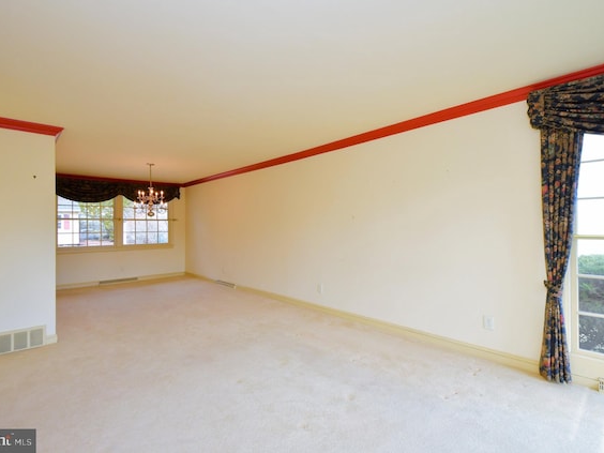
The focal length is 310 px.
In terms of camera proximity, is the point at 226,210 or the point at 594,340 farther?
the point at 226,210

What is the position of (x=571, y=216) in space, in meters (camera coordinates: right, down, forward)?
(2.15, -0.08, 2.43)

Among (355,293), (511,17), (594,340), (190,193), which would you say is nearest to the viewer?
(511,17)

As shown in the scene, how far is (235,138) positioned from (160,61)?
1921mm

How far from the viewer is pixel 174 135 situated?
3985 millimetres

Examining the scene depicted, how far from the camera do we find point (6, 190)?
3344mm

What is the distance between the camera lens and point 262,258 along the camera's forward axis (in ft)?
18.6

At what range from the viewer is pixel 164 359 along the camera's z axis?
118 inches

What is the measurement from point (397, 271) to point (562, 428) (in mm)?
1940

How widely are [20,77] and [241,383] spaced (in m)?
3.02

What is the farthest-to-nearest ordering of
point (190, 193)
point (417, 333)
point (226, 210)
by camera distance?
1. point (190, 193)
2. point (226, 210)
3. point (417, 333)

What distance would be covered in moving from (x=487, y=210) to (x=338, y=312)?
232 centimetres

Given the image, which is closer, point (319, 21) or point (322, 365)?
point (319, 21)

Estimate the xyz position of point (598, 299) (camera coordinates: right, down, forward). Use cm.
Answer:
(236, 58, 243)

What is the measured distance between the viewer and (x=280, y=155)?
5141 millimetres

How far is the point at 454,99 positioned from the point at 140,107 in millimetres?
3057

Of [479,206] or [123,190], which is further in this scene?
[123,190]

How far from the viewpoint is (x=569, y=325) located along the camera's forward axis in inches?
99.2

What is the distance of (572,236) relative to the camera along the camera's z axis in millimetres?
2441

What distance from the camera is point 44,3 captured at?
1653 millimetres

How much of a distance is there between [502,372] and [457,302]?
0.69m

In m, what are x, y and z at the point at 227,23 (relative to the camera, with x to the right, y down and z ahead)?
(-0.44, -1.20, 1.82)

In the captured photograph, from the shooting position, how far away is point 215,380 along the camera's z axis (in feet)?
8.45
